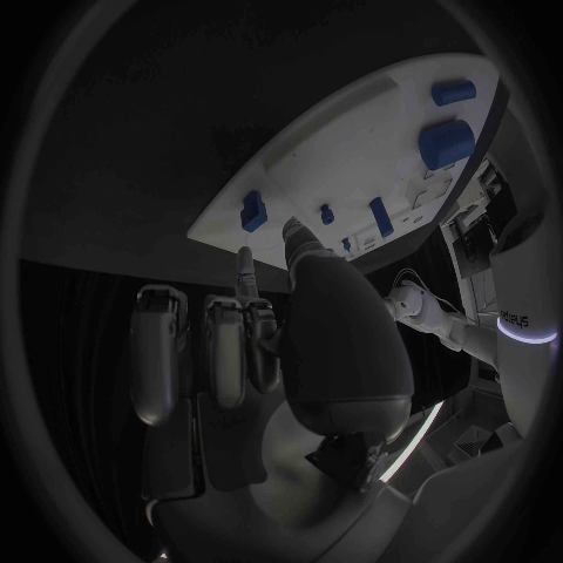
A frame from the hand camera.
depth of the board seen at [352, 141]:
4 in
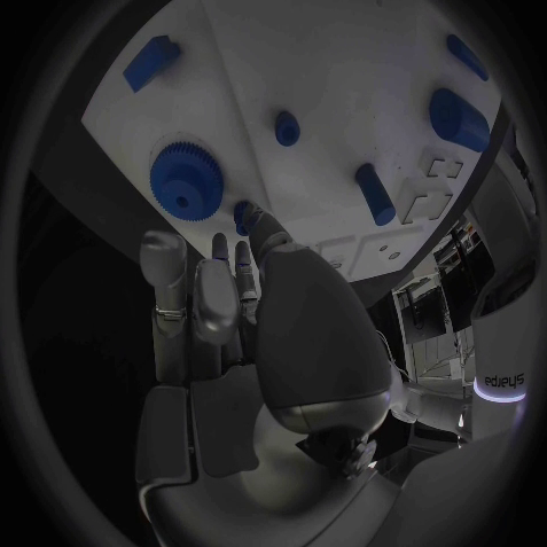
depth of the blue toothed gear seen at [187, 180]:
4 in
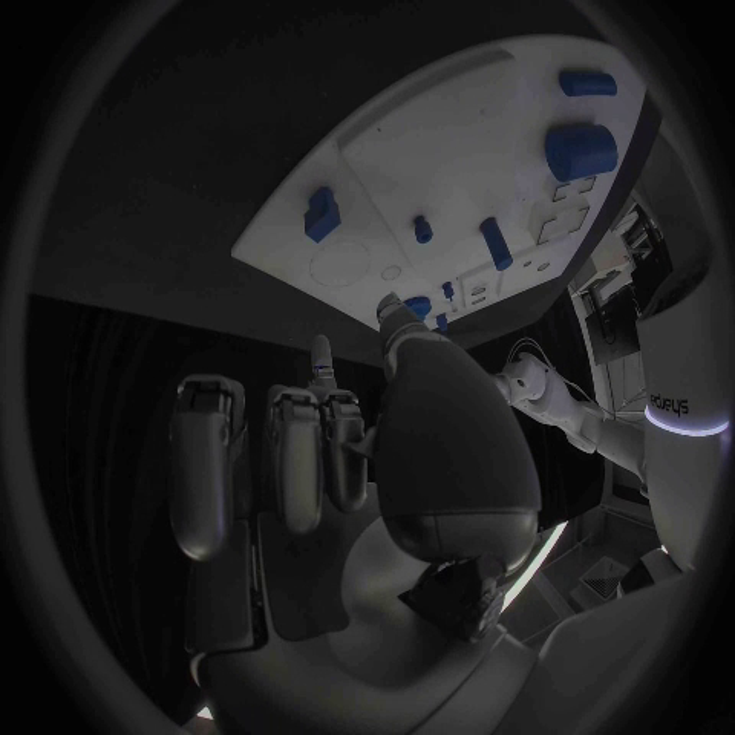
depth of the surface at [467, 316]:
16 in
